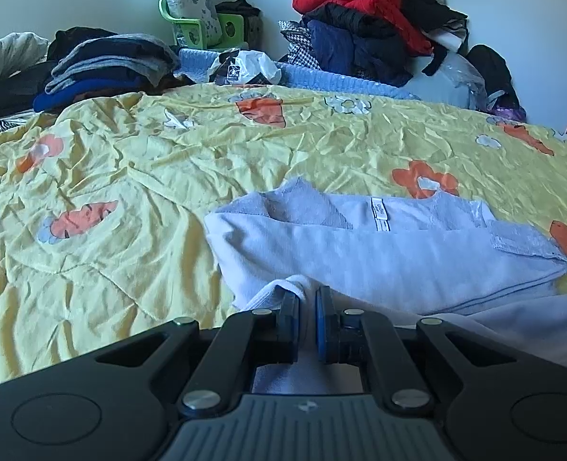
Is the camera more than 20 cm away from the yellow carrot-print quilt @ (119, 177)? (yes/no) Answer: Yes.
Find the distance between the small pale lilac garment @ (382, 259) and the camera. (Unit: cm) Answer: 32
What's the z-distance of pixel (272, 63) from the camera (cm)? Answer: 82
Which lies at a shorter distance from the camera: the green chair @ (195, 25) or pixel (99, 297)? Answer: pixel (99, 297)
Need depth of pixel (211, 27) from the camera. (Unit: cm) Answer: 193
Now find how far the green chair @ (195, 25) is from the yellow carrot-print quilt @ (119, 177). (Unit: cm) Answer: 180
